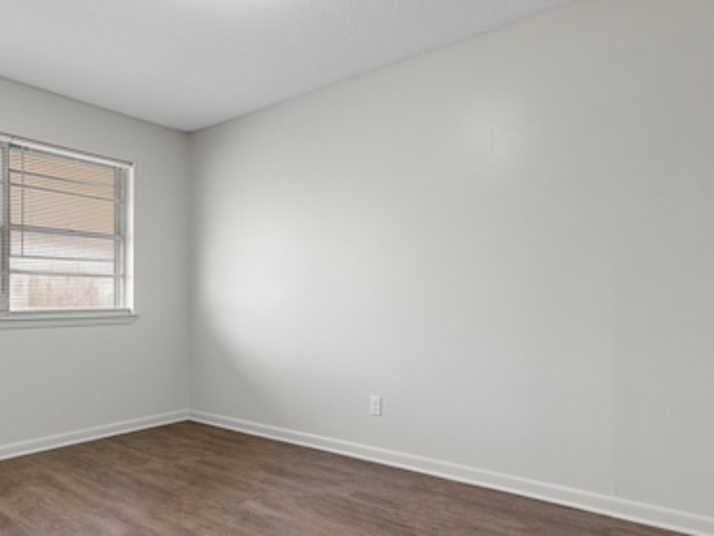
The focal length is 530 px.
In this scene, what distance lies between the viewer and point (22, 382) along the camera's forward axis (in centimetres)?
329

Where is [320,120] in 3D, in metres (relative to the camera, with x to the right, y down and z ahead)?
(-0.29, -1.03, 3.82)

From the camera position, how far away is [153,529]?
7.32 feet

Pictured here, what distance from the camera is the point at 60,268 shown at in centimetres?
367

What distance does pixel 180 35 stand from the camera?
117 inches

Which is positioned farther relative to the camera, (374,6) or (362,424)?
(362,424)

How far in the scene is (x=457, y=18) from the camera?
298cm

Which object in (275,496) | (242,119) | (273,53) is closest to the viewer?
(275,496)

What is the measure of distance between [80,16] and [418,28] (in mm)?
1811

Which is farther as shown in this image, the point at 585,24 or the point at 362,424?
the point at 362,424

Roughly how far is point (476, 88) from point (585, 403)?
181 centimetres

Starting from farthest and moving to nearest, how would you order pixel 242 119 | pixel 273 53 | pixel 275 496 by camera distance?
pixel 242 119 → pixel 273 53 → pixel 275 496

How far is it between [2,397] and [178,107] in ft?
8.01

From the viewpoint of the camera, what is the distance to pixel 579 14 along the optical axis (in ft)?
9.53

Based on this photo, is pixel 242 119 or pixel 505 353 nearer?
pixel 505 353

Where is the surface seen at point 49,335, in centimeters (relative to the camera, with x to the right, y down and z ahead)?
(-220, 48, 348)

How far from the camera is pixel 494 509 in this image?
2.66 meters

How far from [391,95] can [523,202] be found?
111cm

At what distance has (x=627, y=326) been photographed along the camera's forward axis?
8.82 ft

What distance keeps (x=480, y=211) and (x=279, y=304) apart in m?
1.63

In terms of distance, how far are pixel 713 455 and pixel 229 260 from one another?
330 cm

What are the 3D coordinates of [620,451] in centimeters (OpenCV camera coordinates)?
(125, 90, 266)

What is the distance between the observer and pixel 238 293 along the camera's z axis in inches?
165
